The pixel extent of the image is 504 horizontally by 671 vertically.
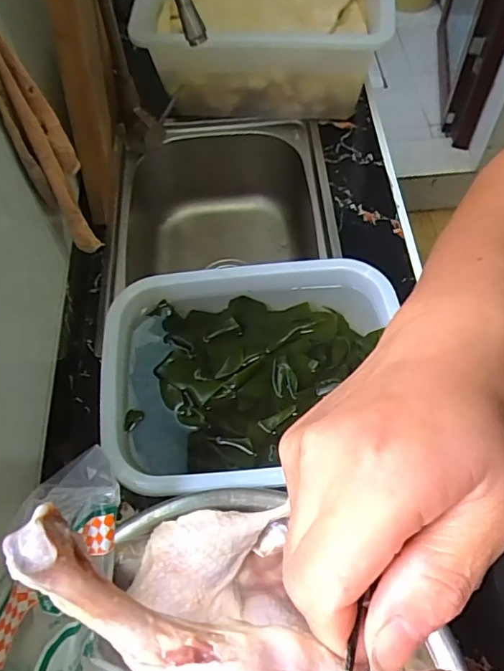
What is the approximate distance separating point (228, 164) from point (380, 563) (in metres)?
0.925

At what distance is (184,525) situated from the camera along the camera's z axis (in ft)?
1.371

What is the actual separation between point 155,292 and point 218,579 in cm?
31.8

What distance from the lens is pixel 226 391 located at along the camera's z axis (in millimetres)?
541

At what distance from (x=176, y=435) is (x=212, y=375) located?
0.253ft

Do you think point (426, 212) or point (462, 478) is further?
point (426, 212)

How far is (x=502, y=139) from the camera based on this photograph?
1.604m

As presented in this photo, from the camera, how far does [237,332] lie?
583 millimetres

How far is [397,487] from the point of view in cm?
14.4

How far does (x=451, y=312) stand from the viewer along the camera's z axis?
20.8 centimetres

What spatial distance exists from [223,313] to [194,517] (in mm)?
263

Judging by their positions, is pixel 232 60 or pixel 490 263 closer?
pixel 490 263

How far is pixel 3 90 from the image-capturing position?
472 millimetres

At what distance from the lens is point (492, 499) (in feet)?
0.505

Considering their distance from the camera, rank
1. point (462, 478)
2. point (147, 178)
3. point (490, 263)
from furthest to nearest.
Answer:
point (147, 178)
point (490, 263)
point (462, 478)

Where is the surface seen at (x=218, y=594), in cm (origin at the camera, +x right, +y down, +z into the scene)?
(-2.8, 21.8, 42.2)

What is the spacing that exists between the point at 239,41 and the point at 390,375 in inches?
29.29

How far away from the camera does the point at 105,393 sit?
52.7cm

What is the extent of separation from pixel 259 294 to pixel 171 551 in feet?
1.037

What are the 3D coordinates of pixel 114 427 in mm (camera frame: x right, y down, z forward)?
(-135, 91, 507)

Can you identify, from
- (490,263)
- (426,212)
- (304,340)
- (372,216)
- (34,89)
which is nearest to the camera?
(490,263)

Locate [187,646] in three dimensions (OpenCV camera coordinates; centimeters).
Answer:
(-1.8, 8.6, 13.8)

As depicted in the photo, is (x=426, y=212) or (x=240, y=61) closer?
(x=240, y=61)
